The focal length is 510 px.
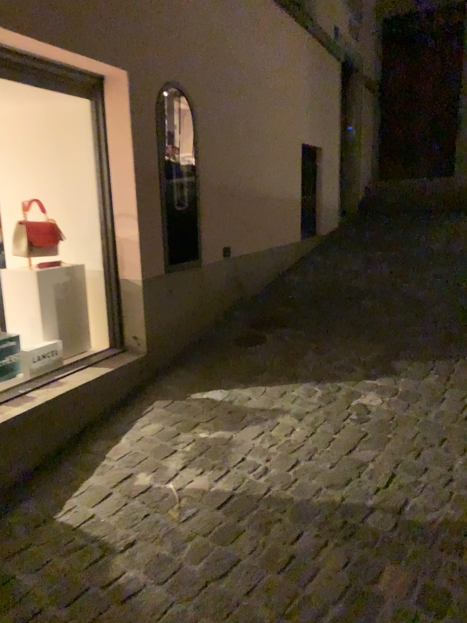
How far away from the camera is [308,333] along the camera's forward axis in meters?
3.28

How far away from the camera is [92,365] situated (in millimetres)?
2689

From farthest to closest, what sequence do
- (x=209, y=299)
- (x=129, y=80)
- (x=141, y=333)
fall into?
(x=209, y=299) → (x=141, y=333) → (x=129, y=80)

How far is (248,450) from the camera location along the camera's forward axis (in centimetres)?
215

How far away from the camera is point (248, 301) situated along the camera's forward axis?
13.1 feet

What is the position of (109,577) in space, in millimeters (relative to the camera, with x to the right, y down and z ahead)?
(-378, 835, 1575)

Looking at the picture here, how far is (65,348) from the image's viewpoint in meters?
2.79

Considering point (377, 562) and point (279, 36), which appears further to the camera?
point (279, 36)

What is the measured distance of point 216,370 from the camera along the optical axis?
2912mm

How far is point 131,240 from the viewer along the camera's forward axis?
9.11 feet

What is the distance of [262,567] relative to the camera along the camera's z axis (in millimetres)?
1556

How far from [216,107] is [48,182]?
127 centimetres

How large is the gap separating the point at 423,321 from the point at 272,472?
1.75 metres

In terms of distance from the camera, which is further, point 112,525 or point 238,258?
point 238,258

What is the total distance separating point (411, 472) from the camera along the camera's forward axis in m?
1.91

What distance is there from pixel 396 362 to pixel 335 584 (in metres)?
1.50

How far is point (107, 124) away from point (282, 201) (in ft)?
7.90

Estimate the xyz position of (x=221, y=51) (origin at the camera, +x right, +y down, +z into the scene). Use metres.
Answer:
(-0.08, -1.73, 3.51)

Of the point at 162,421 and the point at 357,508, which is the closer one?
the point at 357,508

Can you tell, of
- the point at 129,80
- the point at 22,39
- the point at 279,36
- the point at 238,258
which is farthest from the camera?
the point at 279,36

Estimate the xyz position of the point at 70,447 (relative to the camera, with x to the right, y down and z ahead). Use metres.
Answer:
(-0.72, 0.63, 2.27)

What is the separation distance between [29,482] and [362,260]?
3.66m

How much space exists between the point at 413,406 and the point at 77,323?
1.80m
